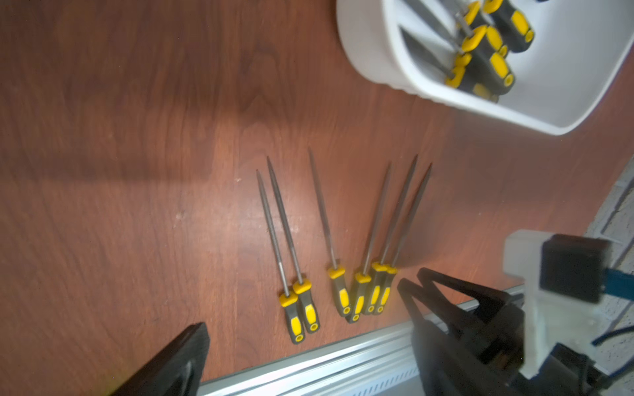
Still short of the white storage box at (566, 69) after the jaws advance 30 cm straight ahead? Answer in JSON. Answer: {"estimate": false}
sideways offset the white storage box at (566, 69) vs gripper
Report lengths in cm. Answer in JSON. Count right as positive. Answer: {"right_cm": 23.3}
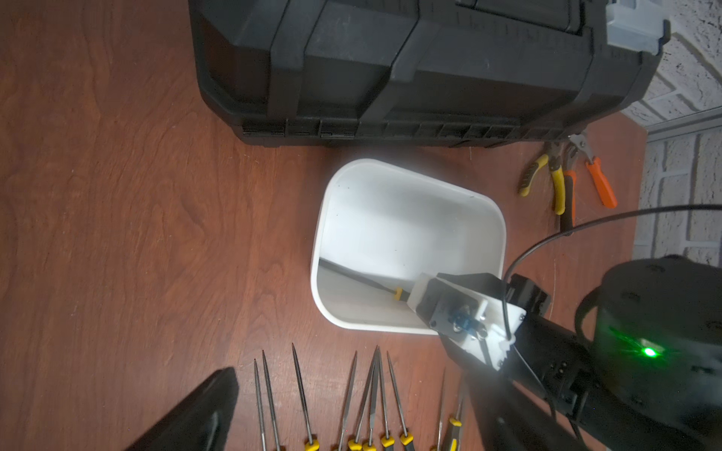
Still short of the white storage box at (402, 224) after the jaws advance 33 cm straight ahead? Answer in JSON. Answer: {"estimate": false}
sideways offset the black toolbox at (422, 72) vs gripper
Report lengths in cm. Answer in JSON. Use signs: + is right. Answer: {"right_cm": 4.4}
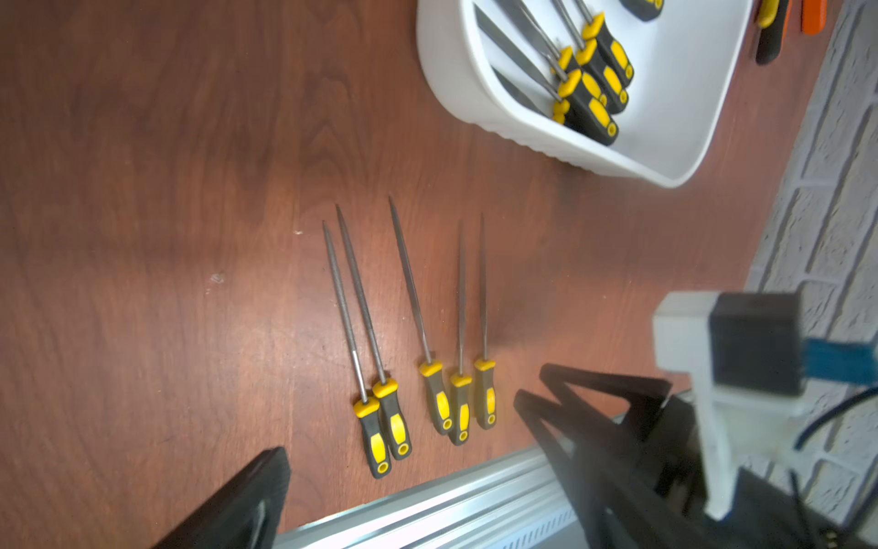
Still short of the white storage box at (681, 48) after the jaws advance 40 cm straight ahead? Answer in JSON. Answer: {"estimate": false}
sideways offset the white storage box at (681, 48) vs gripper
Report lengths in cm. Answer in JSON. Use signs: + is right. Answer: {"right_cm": 20.5}
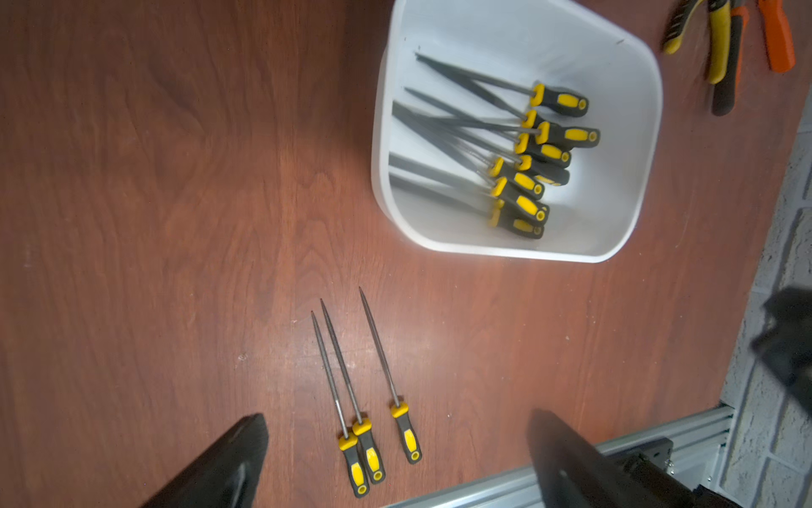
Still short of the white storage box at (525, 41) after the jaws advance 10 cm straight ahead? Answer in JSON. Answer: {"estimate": true}
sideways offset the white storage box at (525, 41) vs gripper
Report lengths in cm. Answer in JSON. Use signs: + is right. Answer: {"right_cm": 10.0}
